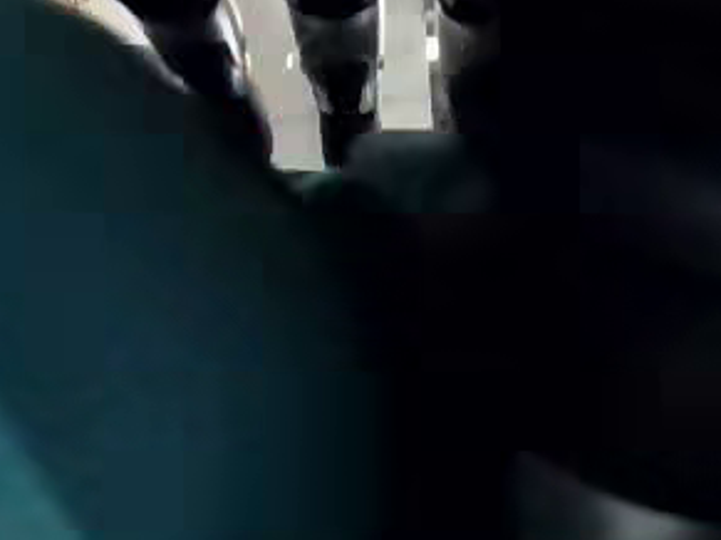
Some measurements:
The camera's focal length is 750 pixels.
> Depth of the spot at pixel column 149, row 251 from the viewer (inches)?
2.6 in or so.
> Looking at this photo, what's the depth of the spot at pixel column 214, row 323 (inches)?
It's roughly 2.6 in from the lens.
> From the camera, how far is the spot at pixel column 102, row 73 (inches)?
The depth is 2.8 in.
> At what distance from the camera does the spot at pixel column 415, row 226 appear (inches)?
3.3 in, roughly.
